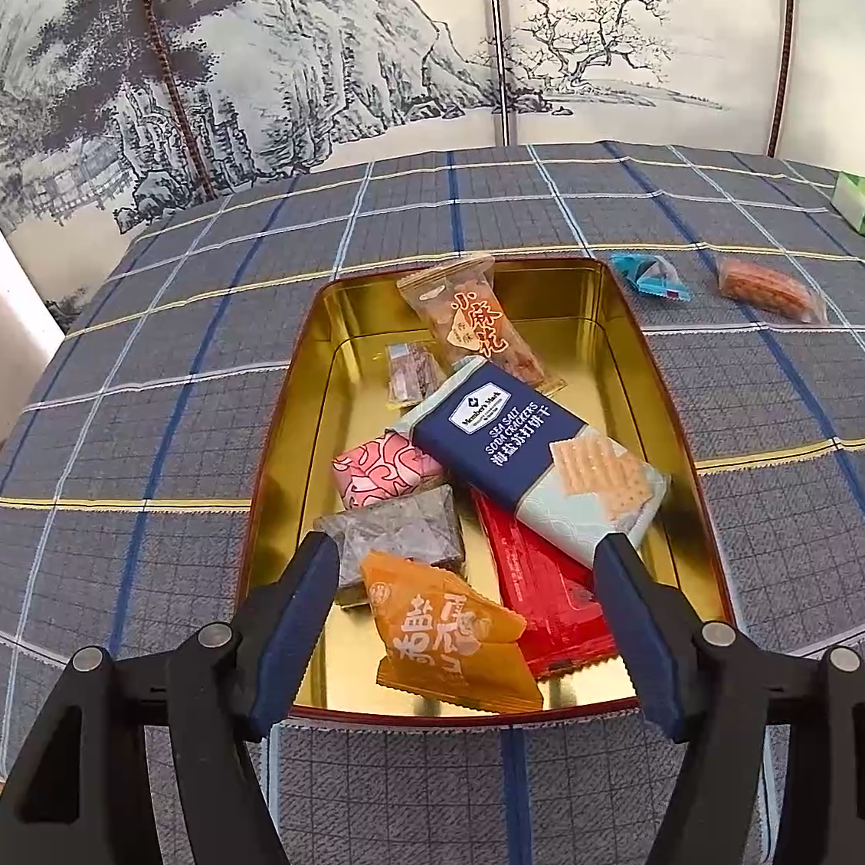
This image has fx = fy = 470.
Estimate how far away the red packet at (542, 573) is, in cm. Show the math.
Physical size: about 3.3 cm
Edge pixels: (500, 587), (578, 562)
Apparent size = sqrt((578 - 500)^2 + (587 - 562)^2) = 82 px
Distance = focal length * physical size / apparent size = 470 * 3.3 / 82 = 18.9 cm
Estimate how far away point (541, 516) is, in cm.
18.4
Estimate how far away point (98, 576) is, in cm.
20.6
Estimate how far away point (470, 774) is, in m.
0.146
